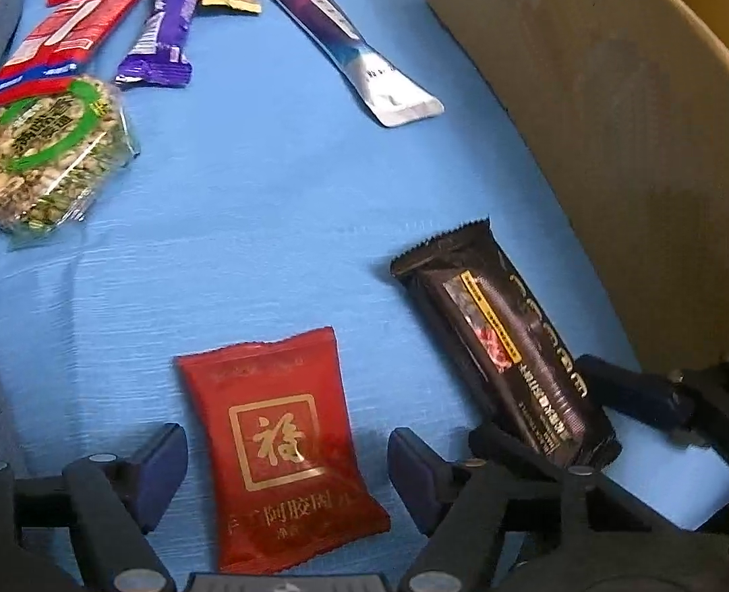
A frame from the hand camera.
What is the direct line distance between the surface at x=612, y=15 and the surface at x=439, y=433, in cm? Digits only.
20.5
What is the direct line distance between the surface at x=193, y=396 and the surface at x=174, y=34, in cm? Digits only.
18.8
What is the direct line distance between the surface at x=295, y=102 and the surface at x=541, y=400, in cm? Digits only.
18.2
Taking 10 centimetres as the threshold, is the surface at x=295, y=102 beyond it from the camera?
Yes.
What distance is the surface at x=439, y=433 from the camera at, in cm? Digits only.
18.1
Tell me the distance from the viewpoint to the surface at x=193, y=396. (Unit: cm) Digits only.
15.5
